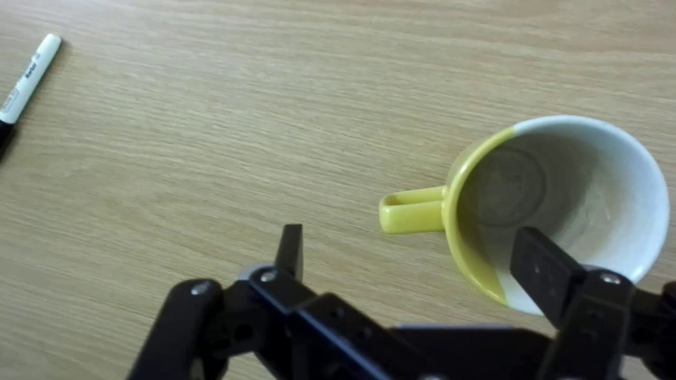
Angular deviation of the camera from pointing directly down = 13°
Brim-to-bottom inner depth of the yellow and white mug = 93 millimetres
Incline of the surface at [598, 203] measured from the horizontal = 87°
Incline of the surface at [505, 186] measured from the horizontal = 0°
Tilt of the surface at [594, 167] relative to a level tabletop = 86°
